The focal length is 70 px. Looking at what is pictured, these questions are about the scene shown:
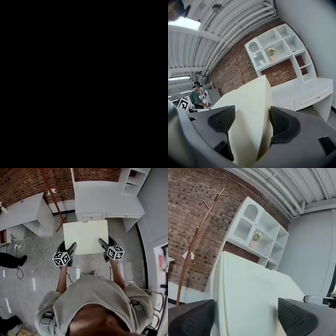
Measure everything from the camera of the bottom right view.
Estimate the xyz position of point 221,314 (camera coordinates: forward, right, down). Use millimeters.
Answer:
(52, -27, 58)

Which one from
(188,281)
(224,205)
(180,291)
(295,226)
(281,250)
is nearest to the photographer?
(180,291)

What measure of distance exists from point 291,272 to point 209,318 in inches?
60.22

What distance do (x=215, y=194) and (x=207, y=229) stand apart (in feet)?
2.04

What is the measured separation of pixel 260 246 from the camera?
1.38 m

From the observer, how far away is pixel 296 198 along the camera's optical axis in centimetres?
140.4

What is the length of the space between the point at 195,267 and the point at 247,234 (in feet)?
2.92

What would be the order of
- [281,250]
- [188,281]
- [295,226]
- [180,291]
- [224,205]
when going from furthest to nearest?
1. [295,226]
2. [281,250]
3. [224,205]
4. [188,281]
5. [180,291]

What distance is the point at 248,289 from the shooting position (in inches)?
3.77

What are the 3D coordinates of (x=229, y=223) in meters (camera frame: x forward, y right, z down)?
(1.168, -0.351, -0.462)

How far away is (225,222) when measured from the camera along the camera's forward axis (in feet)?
3.71

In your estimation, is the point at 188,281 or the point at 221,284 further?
the point at 188,281

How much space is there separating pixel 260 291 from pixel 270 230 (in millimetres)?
1410

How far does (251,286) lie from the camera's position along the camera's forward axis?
0.330 feet

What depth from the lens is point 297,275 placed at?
1205 mm

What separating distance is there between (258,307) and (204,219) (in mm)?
827

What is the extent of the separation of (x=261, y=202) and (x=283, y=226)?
0.76m

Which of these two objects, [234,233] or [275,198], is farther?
[275,198]

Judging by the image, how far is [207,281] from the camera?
0.98m

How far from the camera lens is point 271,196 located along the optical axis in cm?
143.5

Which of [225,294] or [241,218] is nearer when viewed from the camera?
[225,294]

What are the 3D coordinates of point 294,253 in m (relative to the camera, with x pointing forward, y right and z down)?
(1.452, 0.871, 0.011)

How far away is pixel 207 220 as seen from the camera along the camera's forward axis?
1.00 metres
